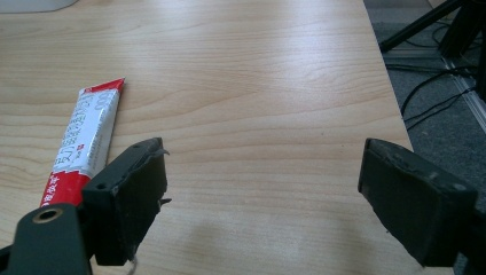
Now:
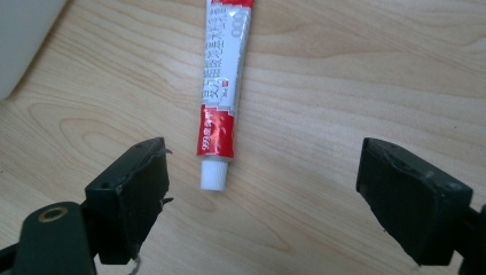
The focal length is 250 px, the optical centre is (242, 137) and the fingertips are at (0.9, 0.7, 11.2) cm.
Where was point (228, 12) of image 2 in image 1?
[95, 95]
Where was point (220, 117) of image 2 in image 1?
[68, 179]
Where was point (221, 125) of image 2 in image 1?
[67, 186]
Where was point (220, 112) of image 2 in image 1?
[69, 174]
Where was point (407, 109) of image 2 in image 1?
[275, 131]
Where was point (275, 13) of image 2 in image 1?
[144, 91]
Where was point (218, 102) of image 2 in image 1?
[68, 165]
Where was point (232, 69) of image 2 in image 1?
[90, 133]
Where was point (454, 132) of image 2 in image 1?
[323, 138]
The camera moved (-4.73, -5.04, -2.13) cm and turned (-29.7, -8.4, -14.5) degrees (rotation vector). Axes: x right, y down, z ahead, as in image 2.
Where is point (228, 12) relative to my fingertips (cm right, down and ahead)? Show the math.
Same point in image 1: (95, 95)
Lens distortion: small
With the camera's turn undone = (95, 95) rotated by (29.7, 8.4, 14.5) degrees = (142, -99)
Disparity in y = -99 - 12 = -111 px
Pixels from centre = -99 - 137 = -236 px
Depth = (focal length * move down - pixels from centre * move ahead) / disparity = (250 * (-5.04) - (-236) * (-2.13)) / (-111) = (-1260 - 502.68) / (-111) = -1762.68 / (-111) = 15.9 cm
Right of the camera = (x - centre x) * depth / focal length = (228 - 242) * 15.9 / 250 = -0.9 cm
Down from the camera = (y - centre y) * depth / focal length = (12 - 137) * 15.9 / 250 = -8.0 cm
From the fingertips = (right, down, depth) - fingertips = (-0.9, -8.0, 15.9) - (0.9, 0.7, 11.2) = (-1.8, -8.7, 4.7) cm
Would the fingertips close on that exact spot? no
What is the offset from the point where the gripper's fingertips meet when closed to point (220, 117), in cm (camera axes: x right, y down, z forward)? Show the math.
Same point in image 1: (68, 179)
Lens distortion: small
With the camera's turn undone = (68, 179) rotated by (29.7, 8.4, 14.5) degrees = (117, 6)
Disparity in y = 6 - 117 = -111 px
Pixels from centre = 6 - 137 = -131 px
Depth = (focal length * move down - pixels from centre * move ahead) / disparity = (250 * (-5.04) - (-131) * (-2.13)) / (-111) = (-1260 - 279.03) / (-111) = -1539.03 / (-111) = 13.9 cm
Right of the camera = (x - centre x) * depth / focal length = (220 - 242) * 13.9 / 250 = -1.2 cm
Down from the camera = (y - centre y) * depth / focal length = (117 - 137) * 13.9 / 250 = -1.1 cm
From the fingertips = (right, down, depth) - fingertips = (-1.2, -1.1, 13.9) - (0.9, 0.7, 11.2) = (-2.1, -1.8, 2.7) cm
Would the fingertips close on that exact spot? no
